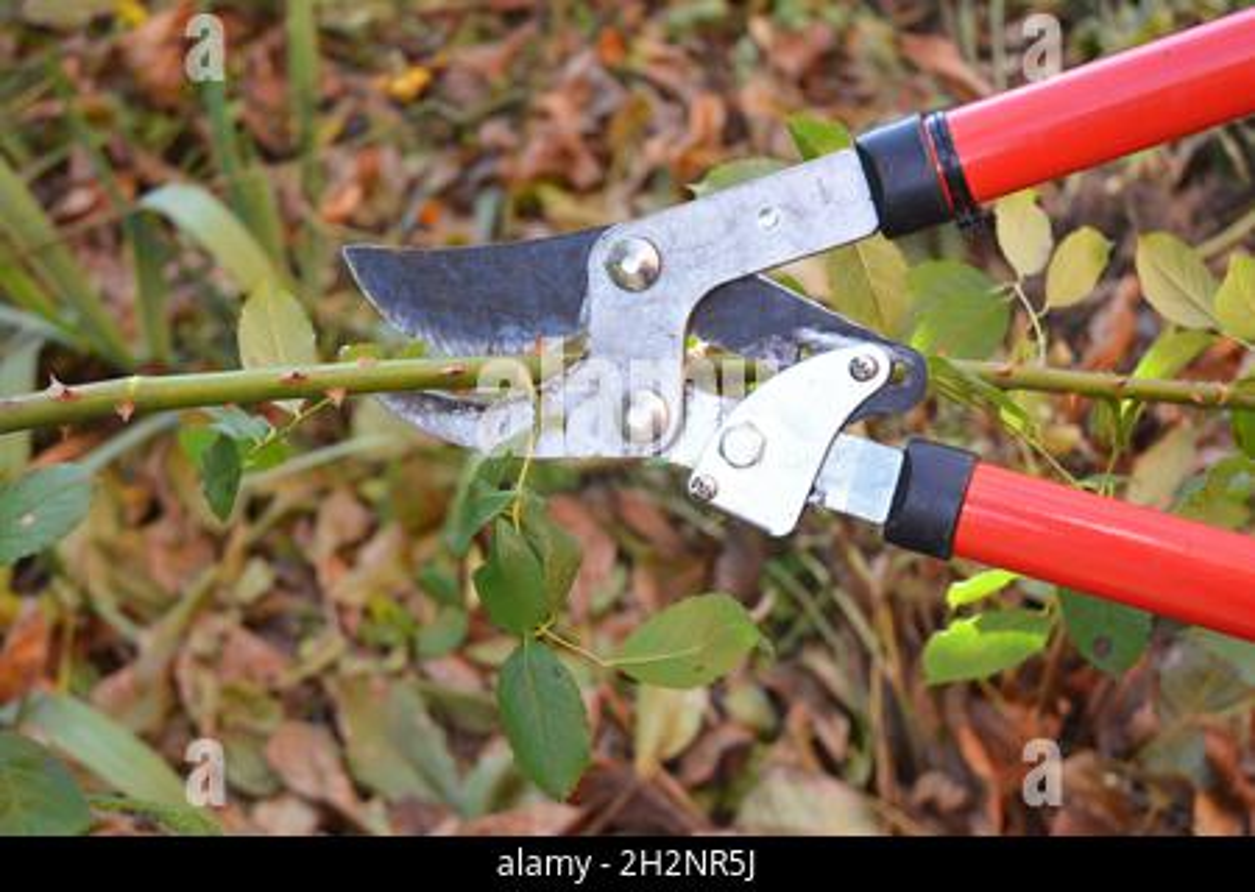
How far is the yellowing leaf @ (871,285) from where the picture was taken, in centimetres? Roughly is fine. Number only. 82
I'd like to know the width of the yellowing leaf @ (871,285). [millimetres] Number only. 27
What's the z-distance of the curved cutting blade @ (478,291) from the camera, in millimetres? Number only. 789
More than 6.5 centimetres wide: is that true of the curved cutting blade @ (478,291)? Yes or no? no
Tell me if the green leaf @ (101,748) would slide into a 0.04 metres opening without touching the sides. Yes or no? yes
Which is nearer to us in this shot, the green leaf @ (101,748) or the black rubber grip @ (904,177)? black rubber grip
